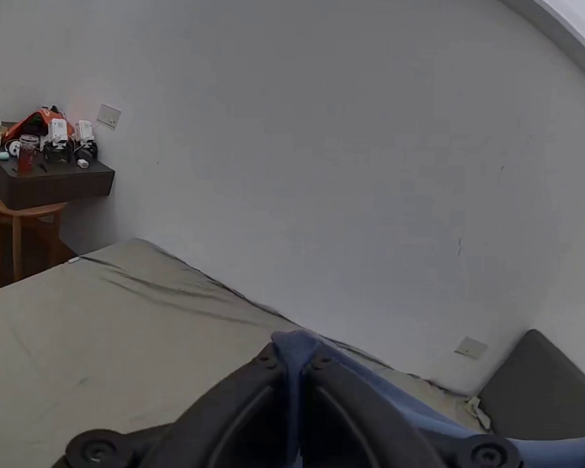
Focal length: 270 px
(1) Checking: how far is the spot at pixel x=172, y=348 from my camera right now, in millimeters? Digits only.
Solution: 753
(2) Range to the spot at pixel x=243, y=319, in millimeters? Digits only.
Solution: 1061
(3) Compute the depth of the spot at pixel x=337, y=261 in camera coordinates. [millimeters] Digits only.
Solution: 1116
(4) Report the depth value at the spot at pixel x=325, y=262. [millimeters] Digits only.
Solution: 1124
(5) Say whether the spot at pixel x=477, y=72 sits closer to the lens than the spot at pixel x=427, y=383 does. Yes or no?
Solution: yes
